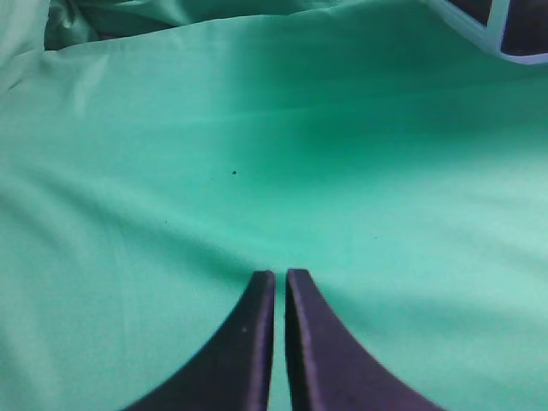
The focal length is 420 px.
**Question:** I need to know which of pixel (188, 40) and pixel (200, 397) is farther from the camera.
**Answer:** pixel (188, 40)

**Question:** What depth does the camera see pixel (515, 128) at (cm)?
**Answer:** 38.1

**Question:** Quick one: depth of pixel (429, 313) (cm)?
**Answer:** 24.1

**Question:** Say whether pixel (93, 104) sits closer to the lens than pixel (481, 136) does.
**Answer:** No

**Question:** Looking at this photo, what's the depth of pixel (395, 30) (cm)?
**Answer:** 57.7

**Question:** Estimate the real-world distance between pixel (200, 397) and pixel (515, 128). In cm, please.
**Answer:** 40.1

